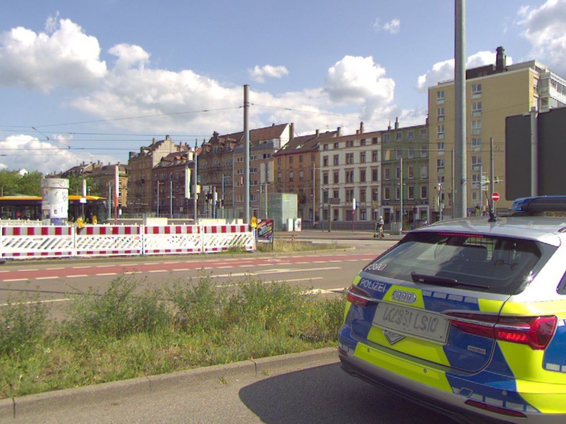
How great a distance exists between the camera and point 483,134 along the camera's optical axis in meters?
80.4

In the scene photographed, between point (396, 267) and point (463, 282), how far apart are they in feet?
1.61

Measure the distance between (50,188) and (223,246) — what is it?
783cm

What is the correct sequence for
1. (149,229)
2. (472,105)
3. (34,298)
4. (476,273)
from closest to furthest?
(476,273), (34,298), (149,229), (472,105)

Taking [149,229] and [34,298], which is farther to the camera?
[149,229]

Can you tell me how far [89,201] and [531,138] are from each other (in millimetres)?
33715

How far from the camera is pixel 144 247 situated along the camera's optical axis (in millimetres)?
16822

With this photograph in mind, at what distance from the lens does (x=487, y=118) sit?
80.0 meters

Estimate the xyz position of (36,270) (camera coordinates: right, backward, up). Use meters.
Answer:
(-6.13, -12.29, -1.39)

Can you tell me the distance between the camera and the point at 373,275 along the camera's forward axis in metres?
3.79

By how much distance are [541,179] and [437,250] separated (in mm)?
6109

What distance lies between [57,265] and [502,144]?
438 inches

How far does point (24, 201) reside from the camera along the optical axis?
36855 millimetres

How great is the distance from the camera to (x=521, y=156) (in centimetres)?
994

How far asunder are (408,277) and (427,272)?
15 centimetres

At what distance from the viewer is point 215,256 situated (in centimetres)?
1642

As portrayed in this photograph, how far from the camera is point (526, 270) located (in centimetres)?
308

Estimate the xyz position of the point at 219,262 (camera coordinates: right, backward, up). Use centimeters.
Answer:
(-187, -1486, -141)

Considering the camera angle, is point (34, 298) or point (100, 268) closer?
point (34, 298)

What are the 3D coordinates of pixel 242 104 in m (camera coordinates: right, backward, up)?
(-1.87, -22.80, 4.64)

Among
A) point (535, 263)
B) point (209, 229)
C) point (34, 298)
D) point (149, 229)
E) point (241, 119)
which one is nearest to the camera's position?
point (535, 263)

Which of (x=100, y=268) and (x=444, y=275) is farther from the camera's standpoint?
(x=100, y=268)

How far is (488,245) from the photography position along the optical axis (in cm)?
347
